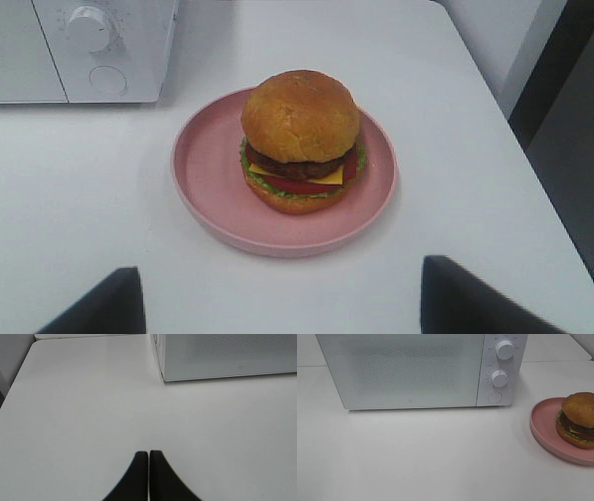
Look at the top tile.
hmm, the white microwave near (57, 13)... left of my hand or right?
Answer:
Left.
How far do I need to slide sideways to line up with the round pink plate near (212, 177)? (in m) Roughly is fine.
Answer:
0.05m left.
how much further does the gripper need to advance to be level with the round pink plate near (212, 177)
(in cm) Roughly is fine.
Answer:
33cm.
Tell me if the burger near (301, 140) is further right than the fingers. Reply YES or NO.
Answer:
YES.
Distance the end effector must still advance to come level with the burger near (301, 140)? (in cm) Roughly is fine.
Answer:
27cm.
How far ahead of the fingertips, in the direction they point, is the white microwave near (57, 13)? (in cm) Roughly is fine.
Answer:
37cm.
